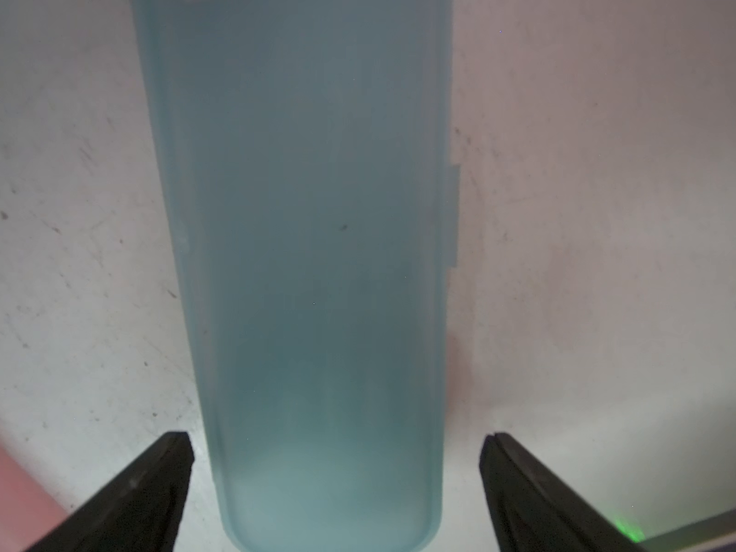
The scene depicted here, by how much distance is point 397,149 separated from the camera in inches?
3.78

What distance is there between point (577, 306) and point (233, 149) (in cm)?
12.3

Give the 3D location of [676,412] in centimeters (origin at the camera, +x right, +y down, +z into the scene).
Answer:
(11.3, 4.7, 12.2)

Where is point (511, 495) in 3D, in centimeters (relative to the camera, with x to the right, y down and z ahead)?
(3.9, 5.7, 8.9)

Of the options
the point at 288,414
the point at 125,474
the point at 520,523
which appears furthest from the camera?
the point at 288,414

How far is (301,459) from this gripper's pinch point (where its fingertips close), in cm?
3.2

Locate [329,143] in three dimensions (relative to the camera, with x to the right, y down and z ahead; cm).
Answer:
(-1.2, -3.8, 9.4)

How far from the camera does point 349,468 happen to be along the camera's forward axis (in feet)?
0.386

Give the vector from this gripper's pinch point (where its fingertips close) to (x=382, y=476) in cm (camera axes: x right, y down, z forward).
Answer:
(1.2, 2.1, 2.5)

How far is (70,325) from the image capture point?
102 mm

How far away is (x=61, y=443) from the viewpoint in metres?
0.111

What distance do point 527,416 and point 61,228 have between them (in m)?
0.174

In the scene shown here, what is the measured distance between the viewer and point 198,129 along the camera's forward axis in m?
0.091

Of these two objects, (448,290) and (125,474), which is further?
(448,290)

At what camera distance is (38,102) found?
0.088 m

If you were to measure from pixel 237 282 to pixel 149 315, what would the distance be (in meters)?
0.035

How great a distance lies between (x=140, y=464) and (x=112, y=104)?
9.6 cm

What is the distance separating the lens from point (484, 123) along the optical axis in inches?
3.83

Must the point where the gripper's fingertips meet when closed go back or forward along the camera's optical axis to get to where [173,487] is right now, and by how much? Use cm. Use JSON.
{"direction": "back", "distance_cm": 1.9}

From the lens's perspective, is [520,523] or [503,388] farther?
[503,388]

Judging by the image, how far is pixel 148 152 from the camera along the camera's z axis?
0.304 ft

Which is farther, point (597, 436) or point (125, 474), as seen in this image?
point (597, 436)

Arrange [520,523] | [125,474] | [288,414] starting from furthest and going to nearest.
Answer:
[288,414], [520,523], [125,474]

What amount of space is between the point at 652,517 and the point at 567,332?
0.280 feet

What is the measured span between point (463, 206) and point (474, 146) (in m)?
0.017

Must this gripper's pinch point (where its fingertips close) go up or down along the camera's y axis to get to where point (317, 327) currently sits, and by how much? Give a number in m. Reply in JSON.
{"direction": "up", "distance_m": 0.034}

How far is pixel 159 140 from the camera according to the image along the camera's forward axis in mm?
91
